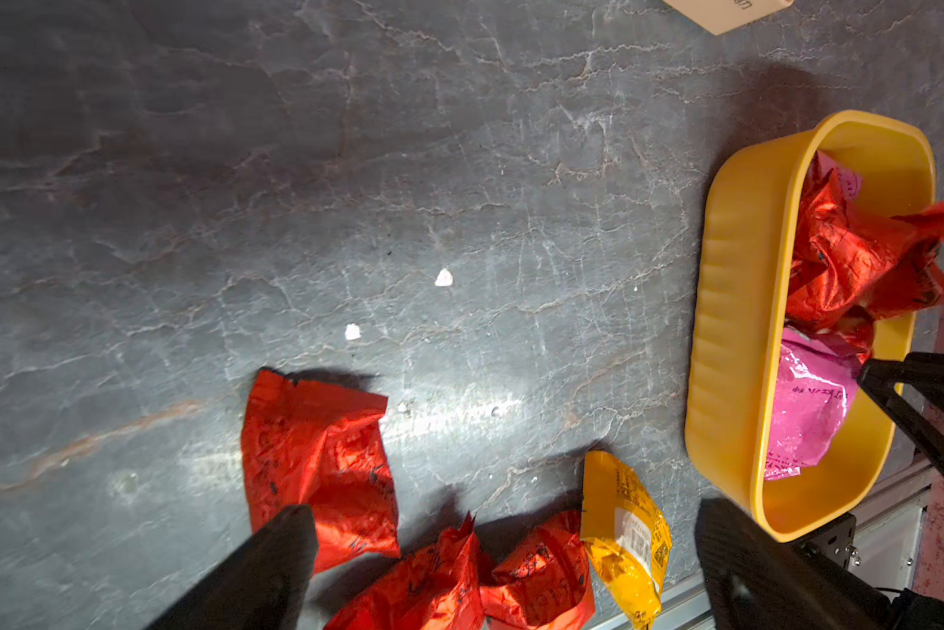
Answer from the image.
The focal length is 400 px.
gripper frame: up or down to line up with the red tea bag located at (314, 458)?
down
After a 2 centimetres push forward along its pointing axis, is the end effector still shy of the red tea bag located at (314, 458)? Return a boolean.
true
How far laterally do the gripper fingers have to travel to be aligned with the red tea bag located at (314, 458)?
left: 7.5 centimetres
